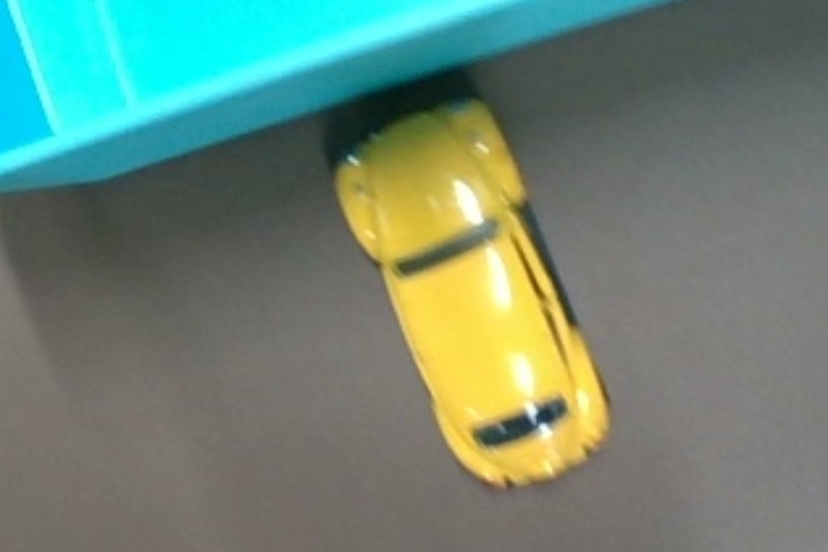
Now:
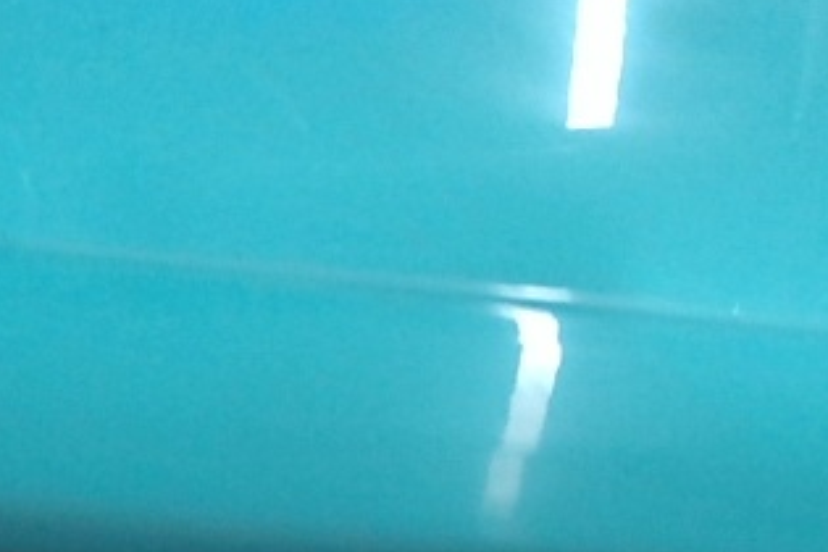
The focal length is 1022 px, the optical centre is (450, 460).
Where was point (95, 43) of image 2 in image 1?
[242, 3]
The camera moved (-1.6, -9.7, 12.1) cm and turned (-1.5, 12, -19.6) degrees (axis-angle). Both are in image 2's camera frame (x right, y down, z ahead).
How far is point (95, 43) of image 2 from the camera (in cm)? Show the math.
Match in image 1: (242, 3)
Lens distortion: small
Corrected for the turn = (242, 3) rotated by (1.5, -12, 19.6) degrees = (193, -137)
Parallax in y = -137 - 43 = -180 px
Pixels from centre = -137 - 460 = -597 px
Depth = (focal length × move down - pixels from centre × move ahead) / parallax = (1022 × (-9.7) - (-597) × 12.1) / (-180) = (-9913.4 - (-7223.7)) / (-180) = -2689.7 / (-180) = 14.9 cm
